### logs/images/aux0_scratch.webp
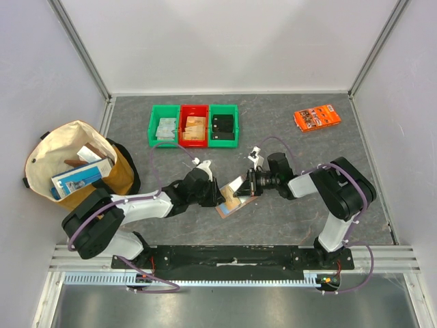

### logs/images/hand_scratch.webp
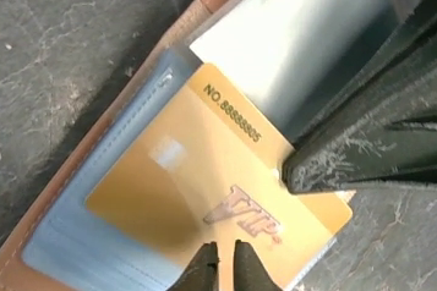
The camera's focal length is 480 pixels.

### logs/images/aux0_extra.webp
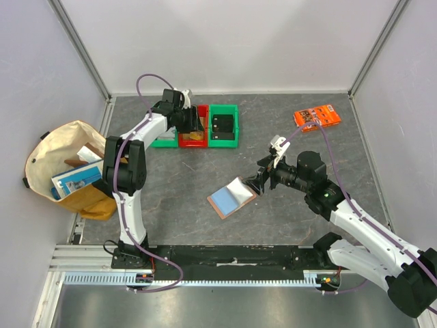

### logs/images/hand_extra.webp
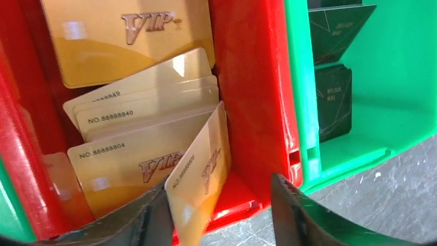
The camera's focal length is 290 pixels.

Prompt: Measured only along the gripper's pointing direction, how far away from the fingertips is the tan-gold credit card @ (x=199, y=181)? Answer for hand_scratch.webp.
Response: 0.02 m

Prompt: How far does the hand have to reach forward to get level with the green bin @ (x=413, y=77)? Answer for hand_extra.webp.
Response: 0.08 m

